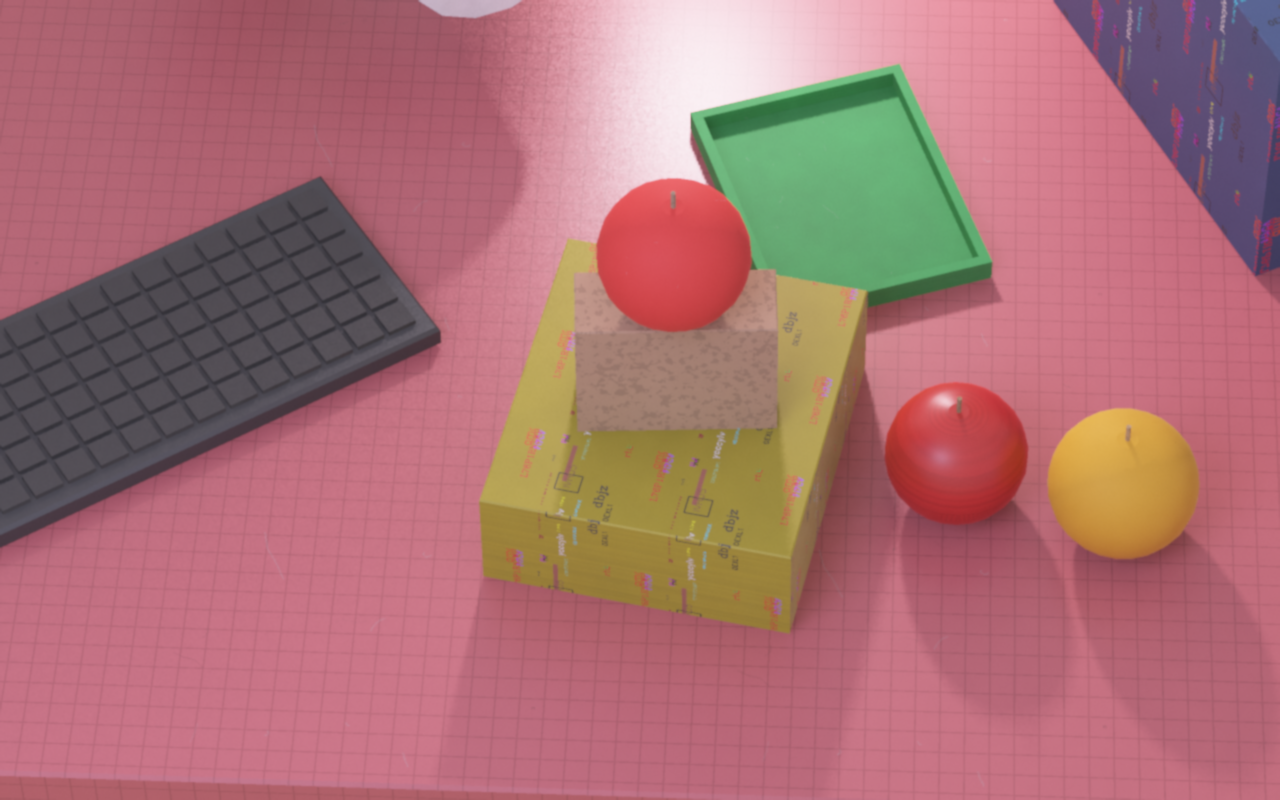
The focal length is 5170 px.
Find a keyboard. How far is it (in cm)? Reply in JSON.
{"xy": [192, 351], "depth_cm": 271.6}
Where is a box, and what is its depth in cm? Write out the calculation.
Position in the image: (676, 365)
Endpoints: (575, 352), (777, 348)
Size in the image = sqrt((777 - 575)^2 + (352 - 348)^2) = 202 px
Actual size ≈ 10.0 cm
Distance from the camera = focal length * actual size / size in the image = 5170 * 10.0 / 202 = 255.9 cm
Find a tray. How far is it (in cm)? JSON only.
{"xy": [844, 187], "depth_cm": 280.3}
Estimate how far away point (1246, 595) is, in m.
2.626
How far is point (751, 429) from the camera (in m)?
2.618
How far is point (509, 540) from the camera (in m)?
2.610
